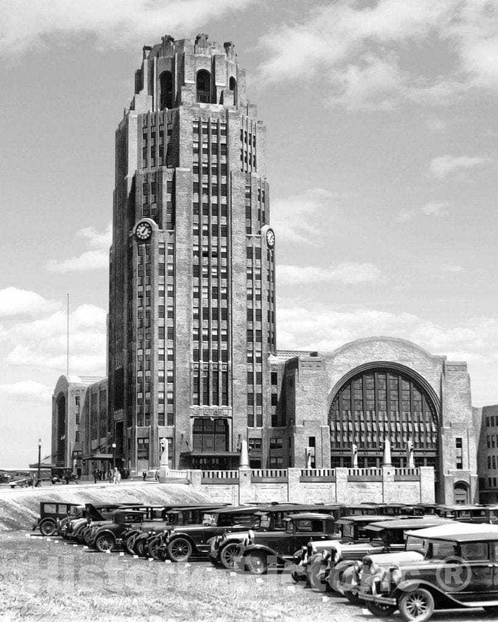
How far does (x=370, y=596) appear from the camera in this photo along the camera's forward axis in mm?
28562

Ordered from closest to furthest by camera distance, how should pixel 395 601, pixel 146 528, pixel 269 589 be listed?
pixel 395 601 → pixel 269 589 → pixel 146 528

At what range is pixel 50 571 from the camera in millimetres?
37812

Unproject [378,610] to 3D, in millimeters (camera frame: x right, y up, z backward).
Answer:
(3733, -8628, -28688)

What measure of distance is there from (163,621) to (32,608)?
13.4 ft

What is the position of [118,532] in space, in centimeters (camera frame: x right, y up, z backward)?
(-636, -1082, -4869)

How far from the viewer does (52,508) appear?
198 feet

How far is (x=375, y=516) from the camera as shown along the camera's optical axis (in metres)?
40.8

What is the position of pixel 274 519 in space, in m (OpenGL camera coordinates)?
(1.04, -8.62, -41.28)

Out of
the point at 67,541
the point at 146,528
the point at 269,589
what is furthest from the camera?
the point at 67,541

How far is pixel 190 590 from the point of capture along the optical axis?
33375 mm

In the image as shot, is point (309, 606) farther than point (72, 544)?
No

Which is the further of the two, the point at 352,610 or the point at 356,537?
the point at 356,537

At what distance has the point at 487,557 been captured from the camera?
28.5 meters

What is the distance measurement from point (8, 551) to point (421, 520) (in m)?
20.3

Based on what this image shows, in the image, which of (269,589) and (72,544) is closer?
(269,589)

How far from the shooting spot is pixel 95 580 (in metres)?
35.4

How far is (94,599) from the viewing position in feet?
101

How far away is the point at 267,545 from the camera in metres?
39.3

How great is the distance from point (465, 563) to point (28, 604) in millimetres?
12847

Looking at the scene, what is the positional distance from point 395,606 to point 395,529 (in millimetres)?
7299

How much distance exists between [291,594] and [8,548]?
20559 millimetres

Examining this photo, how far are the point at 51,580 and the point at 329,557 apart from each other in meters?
9.84
